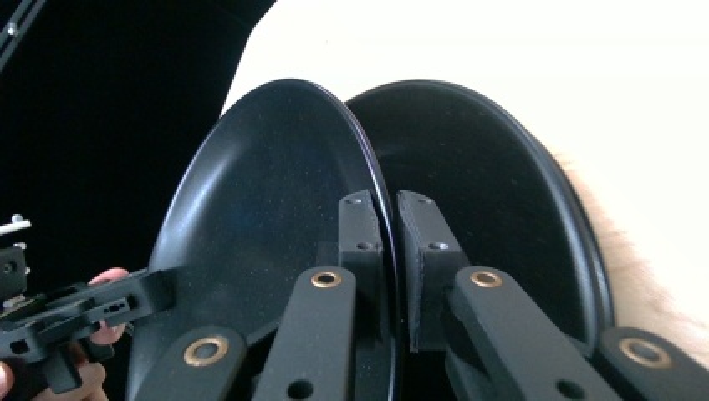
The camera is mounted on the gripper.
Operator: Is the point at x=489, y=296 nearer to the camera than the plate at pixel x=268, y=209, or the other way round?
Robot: point at x=489, y=296
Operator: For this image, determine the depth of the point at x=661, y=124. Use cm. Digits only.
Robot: 11.1
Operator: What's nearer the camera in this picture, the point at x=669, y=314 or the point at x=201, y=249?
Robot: point at x=669, y=314
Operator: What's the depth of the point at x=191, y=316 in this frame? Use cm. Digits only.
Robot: 21.5
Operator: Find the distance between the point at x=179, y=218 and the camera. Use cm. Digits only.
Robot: 24.8
